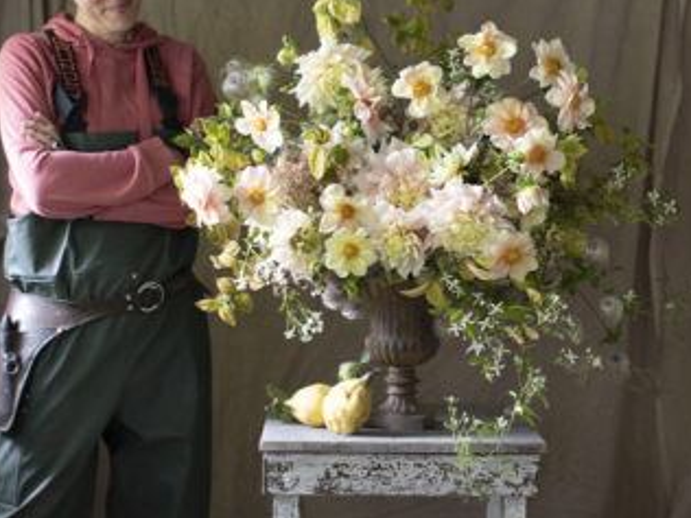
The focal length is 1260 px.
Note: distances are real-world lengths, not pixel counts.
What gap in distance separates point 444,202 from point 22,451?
106 centimetres

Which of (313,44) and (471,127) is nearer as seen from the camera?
(471,127)

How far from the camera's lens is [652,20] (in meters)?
3.15

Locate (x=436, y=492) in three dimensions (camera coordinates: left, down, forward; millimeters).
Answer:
(-177, 454, 2454)

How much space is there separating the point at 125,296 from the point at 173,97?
1.42ft

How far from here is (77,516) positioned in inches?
107

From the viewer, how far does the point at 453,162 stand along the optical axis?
2237mm

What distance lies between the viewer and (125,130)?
265 centimetres

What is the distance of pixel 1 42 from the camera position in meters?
3.18

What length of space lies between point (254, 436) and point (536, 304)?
1154 millimetres

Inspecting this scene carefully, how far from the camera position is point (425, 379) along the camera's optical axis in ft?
10.6

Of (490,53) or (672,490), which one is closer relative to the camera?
(490,53)

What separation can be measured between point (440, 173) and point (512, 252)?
19 cm

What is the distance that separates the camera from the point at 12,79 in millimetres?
2596

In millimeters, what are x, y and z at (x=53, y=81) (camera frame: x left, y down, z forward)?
(592, -361, 2613)

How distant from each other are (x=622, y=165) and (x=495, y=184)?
33cm

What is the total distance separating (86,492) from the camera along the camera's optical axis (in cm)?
272

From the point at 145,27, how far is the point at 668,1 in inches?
52.9

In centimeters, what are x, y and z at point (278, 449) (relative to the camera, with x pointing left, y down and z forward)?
(13, 37, 246)

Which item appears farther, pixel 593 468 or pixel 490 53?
pixel 593 468

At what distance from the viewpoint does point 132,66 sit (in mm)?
2690
